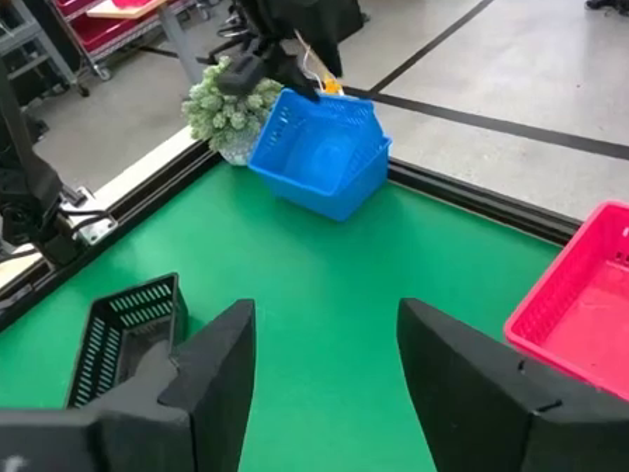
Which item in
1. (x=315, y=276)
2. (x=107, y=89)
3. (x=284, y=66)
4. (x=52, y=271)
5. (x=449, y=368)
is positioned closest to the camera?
(x=449, y=368)

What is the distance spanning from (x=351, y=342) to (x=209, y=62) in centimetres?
339.0

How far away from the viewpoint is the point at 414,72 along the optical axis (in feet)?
8.033

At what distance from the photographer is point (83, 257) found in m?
0.645

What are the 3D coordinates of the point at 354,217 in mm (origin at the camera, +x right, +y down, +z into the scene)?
(47, -23, 553)

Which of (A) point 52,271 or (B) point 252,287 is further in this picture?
(A) point 52,271

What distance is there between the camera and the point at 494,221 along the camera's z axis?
1.588 feet

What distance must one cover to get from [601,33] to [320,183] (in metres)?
2.202

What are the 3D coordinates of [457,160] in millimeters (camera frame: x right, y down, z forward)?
(560, -297, 1846)

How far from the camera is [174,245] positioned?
0.620m

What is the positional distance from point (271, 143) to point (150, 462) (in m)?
0.578

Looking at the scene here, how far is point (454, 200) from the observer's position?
51.5cm

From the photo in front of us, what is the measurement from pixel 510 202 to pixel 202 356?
1.505 ft

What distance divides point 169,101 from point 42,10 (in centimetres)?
149.1

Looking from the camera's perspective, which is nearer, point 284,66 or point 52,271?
point 284,66

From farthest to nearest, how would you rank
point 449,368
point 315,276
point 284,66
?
point 315,276 > point 284,66 > point 449,368

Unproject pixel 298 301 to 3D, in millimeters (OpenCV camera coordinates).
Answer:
(-18, 70, 487)

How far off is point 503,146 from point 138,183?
59.19 inches

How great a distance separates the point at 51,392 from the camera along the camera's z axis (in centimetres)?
49.7

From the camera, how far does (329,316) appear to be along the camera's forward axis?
46.1cm

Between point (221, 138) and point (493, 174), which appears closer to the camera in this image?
point (221, 138)

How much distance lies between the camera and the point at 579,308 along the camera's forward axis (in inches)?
15.08

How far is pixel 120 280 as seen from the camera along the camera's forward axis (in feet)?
1.981
